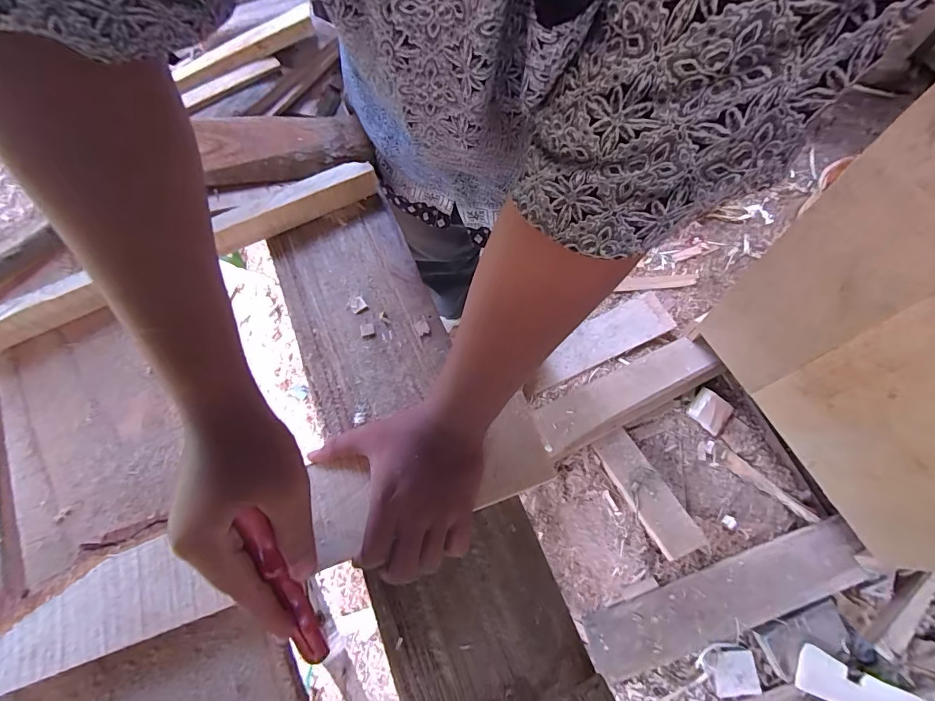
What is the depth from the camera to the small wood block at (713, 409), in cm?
110.8
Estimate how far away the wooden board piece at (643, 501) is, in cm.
102.4
